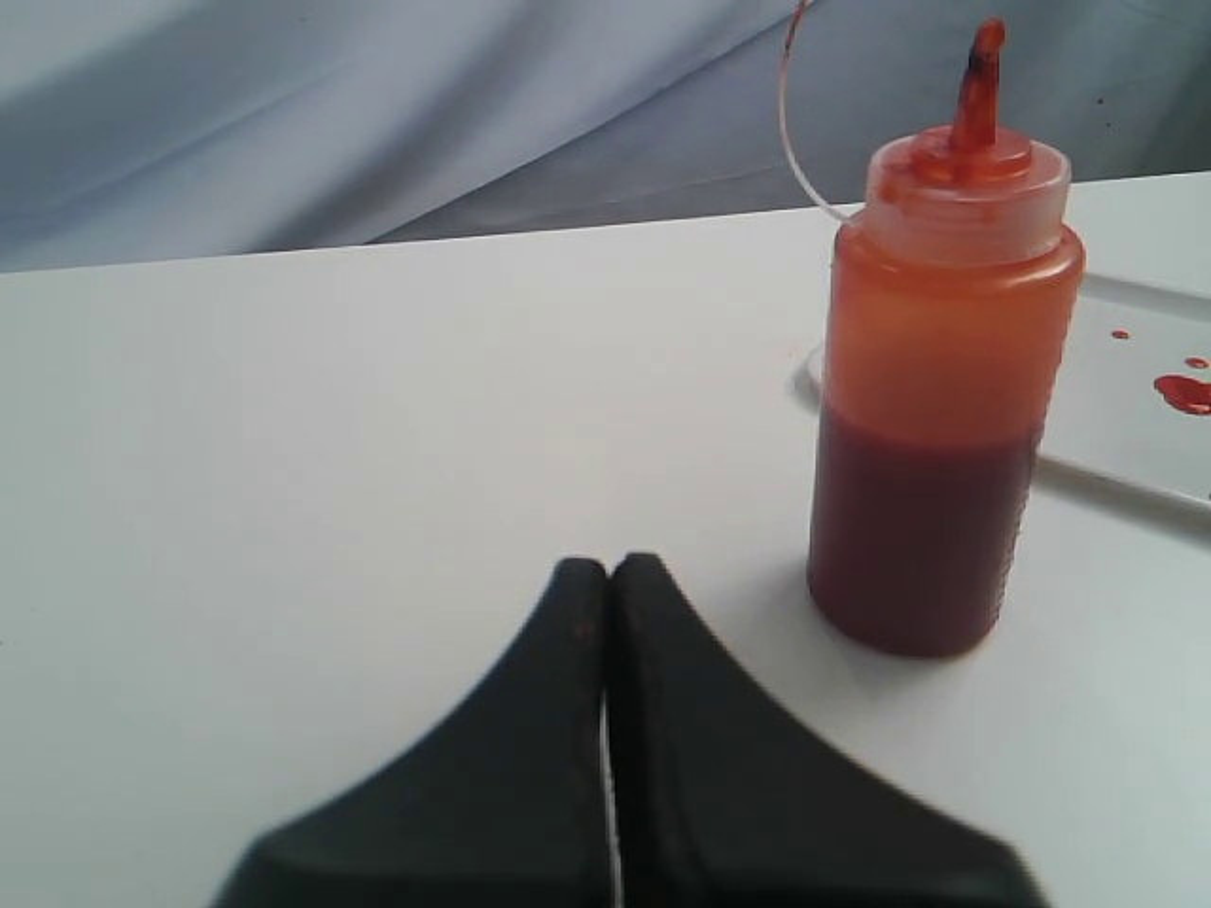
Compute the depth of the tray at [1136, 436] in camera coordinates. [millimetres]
Looks like 451 millimetres.

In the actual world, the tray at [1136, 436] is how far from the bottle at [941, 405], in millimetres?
approx 225 millimetres

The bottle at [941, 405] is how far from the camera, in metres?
Roughly 0.286 metres from the viewpoint.

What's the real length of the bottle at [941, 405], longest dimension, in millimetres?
About 194 millimetres, I think.

